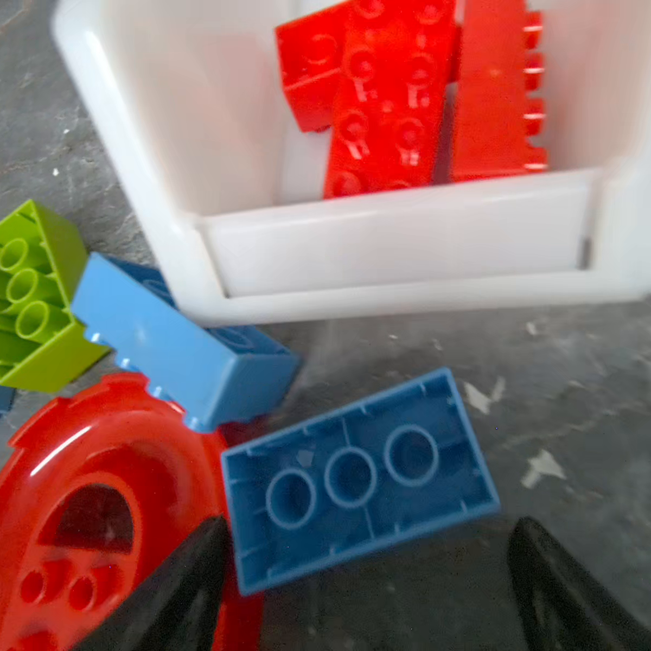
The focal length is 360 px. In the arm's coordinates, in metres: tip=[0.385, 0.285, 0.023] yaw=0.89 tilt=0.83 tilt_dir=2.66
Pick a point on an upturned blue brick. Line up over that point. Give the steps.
Upturned blue brick: at (358, 479)
Spot straight below the gripper: (369, 533)
Offset right in the picture: about -0.001 m
Offset up in the picture: about 0.012 m
Picture right, in the arm's axes = (cos(yaw), sin(yaw)) = (cos(0.89), sin(0.89)) = (0.629, 0.777)
Picture up, in the arm's axes = (-sin(yaw), cos(yaw)) = (-0.777, 0.629)
Move = offset right * picture right + offset up * picture up = -0.001 * (0.629, 0.777) + 0.012 * (-0.777, 0.629) = (-0.010, 0.007) m
Target = tip + move = (0.385, 0.285) + (-0.010, 0.007) = (0.375, 0.292) m
Distance to move = sqrt((-0.010)^2 + 0.007^2) = 0.012 m
Lined up already (within 0.02 m)? 0.012 < 0.02, so yes
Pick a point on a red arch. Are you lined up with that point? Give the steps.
Red arch: at (59, 508)
Spot straight below the gripper: (369, 533)
Offset right in the picture: about -0.093 m
Offset up in the picture: about 0.006 m
Picture right, in the arm's axes = (cos(yaw), sin(yaw)) = (cos(0.89), sin(0.89)) = (0.629, 0.777)
Picture up, in the arm's axes = (-sin(yaw), cos(yaw)) = (-0.777, 0.629)
Move = offset right * picture right + offset up * picture up = -0.093 * (0.629, 0.777) + 0.006 * (-0.777, 0.629) = (-0.063, -0.068) m
Target = tip + move = (0.385, 0.285) + (-0.063, -0.068) = (0.322, 0.217) m
Distance to move = sqrt((-0.063)^2 + (-0.068)^2) = 0.093 m
Lined up (within 0.02 m)? 0.093 >= 0.02, so no
